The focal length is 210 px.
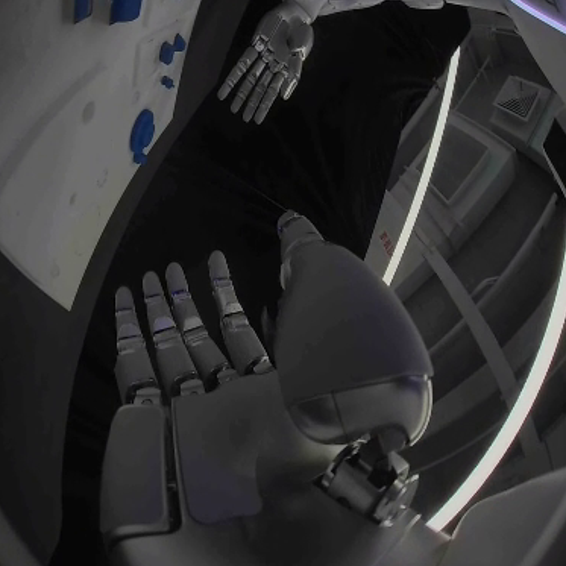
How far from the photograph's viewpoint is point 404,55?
784 millimetres

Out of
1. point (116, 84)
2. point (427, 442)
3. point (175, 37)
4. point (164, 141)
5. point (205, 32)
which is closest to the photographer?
point (116, 84)

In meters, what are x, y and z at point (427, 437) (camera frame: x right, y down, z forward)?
(1.763, 1.578, 1.952)

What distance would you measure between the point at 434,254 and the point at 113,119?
2.384 meters

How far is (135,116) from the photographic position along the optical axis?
0.688 feet

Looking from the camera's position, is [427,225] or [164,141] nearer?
[164,141]

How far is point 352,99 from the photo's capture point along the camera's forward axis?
836 millimetres

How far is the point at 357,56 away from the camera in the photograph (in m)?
0.740

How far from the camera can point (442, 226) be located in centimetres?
189.2

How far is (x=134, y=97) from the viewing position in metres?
0.180

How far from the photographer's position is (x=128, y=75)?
0.140 metres

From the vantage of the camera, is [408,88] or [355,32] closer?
[355,32]

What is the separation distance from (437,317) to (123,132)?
9.681 ft

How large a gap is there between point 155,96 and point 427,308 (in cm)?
294.0

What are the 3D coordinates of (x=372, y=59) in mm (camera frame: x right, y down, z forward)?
(496, -929, 763)

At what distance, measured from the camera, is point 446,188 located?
1.876 m

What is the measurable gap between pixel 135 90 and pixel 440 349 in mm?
2915

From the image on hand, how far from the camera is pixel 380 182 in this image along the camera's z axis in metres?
1.086

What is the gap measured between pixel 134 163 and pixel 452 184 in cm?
284.5

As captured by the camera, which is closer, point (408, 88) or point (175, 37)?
point (175, 37)

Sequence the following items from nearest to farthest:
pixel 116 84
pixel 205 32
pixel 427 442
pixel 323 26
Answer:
pixel 116 84 → pixel 205 32 → pixel 323 26 → pixel 427 442

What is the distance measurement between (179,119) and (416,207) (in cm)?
185.0

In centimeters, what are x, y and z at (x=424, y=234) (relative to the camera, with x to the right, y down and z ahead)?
(156.7, -38.7, 194.2)
